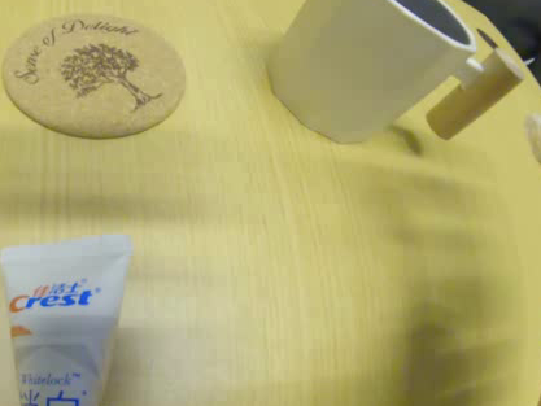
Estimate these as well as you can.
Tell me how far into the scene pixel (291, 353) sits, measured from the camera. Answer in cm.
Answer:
19.0
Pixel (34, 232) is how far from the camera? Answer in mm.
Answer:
154
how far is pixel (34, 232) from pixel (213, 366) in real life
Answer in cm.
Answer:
10.4
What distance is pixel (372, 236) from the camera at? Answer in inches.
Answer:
9.4
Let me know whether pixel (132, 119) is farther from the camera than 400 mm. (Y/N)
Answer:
N
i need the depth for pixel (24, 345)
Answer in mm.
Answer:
98
